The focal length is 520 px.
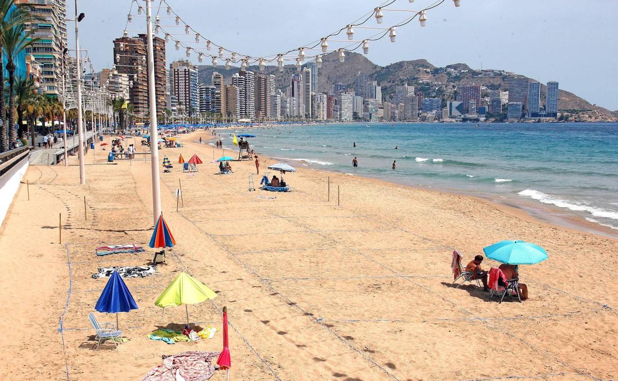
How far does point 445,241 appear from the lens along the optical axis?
16.7 meters

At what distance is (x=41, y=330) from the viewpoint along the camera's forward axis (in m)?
8.80

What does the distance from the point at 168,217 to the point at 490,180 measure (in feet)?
88.5

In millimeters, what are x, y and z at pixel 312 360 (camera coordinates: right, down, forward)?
(50, 2636, 8070)

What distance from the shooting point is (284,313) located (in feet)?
32.7

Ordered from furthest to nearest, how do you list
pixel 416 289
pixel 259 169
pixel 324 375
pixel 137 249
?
pixel 259 169, pixel 137 249, pixel 416 289, pixel 324 375

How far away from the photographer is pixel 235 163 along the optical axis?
44094 mm

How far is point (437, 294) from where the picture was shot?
1144 centimetres

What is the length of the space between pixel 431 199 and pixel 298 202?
7610 mm

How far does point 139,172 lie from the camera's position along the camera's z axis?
3400 cm

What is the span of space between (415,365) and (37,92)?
2826 inches

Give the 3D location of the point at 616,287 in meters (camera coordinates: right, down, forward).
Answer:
(7.27, 2.29, 12.34)

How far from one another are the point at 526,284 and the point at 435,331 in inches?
159

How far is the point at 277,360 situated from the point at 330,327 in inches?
62.7

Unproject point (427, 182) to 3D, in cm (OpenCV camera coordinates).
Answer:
(839, -54, 3694)

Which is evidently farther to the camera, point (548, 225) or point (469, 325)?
point (548, 225)

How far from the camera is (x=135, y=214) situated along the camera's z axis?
63.3 ft

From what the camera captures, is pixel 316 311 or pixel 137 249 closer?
pixel 316 311

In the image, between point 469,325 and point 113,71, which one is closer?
point 469,325

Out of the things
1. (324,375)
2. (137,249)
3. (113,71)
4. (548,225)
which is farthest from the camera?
(113,71)

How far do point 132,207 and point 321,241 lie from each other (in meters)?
9.11

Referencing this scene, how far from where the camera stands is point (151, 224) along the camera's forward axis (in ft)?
57.6

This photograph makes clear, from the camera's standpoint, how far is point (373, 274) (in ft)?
41.7
